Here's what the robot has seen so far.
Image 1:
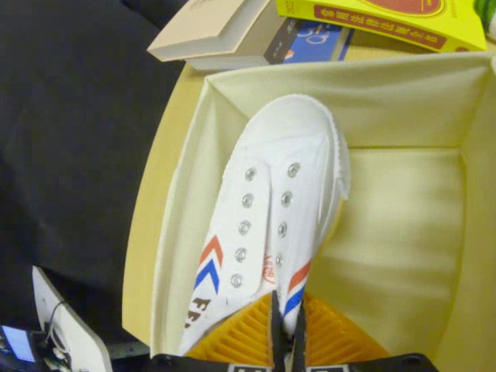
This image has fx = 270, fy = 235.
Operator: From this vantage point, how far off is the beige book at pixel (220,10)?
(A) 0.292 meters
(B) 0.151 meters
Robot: A
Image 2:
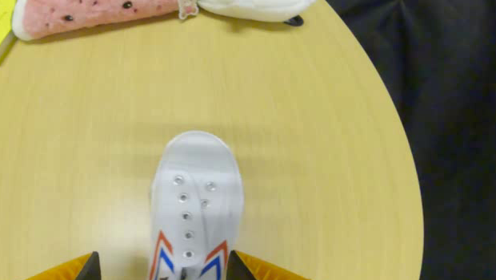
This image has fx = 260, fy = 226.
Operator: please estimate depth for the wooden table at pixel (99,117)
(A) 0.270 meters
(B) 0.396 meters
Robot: A
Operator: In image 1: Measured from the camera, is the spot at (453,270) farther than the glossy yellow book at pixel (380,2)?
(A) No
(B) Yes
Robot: A
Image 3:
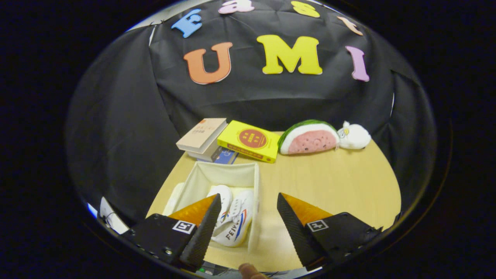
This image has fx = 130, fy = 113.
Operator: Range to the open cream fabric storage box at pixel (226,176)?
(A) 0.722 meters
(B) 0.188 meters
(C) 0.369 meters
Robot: C
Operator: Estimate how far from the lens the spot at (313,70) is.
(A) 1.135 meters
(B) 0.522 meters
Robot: B
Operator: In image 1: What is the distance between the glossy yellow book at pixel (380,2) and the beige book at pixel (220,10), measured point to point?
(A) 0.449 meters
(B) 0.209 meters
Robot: B
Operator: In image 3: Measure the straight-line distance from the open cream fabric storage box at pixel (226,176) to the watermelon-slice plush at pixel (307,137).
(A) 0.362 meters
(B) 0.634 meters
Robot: A
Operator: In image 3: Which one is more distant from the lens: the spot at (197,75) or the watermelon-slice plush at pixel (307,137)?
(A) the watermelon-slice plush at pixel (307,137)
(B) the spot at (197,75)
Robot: B
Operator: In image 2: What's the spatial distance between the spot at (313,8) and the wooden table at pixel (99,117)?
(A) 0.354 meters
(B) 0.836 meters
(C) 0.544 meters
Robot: C
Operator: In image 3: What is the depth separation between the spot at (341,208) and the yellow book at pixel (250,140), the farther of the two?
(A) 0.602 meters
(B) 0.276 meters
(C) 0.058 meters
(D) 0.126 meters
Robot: B
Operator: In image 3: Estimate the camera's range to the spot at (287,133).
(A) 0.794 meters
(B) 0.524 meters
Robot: B
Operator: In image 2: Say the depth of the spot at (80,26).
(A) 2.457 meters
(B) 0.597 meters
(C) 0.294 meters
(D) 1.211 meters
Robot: C
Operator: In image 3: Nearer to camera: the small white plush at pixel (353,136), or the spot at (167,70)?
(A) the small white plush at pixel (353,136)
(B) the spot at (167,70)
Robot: A
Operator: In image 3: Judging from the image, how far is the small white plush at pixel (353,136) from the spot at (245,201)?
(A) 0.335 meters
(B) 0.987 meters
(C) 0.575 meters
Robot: C
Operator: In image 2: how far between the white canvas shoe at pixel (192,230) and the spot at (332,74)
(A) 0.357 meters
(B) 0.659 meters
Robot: A
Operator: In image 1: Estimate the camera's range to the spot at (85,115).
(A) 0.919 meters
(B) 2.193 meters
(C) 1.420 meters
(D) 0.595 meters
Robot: D
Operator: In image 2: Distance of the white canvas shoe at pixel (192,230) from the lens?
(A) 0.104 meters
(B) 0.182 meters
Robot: B
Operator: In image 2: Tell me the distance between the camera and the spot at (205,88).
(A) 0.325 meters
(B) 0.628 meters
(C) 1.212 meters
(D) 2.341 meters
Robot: A
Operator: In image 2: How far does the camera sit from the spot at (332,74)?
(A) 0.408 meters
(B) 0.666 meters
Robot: A
